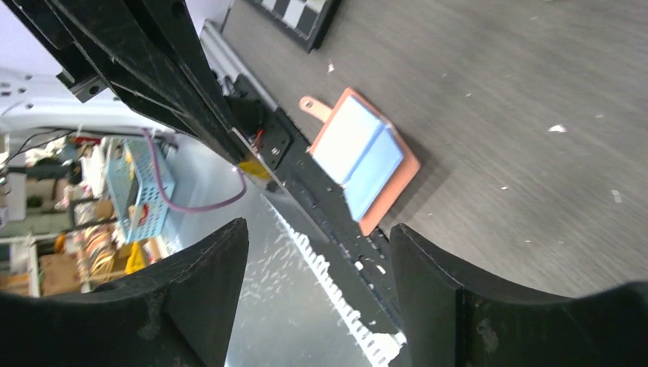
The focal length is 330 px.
Less than 20 cm between the lens and point (295,266)? Reply YES or NO.
Answer:
NO
How far is point (481,195) away from point (453,269)? (in cm)
Answer:
25.6
Which is the more faraway one, point (11,254) or point (481,195)?
Answer:
point (11,254)
Which is closer to where the photo was taken from, point (115,261) or point (334,257)?
Answer:
point (334,257)
what is distance of point (577,126) to the camera
(in cm)
Answer:
25.9
Could you estimate how far point (453,269) is from the camera? (in cm)
Answer:
8.4
I'm wondering how far point (115,261) is from point (334,257). (in cm)
Answer:
347.6
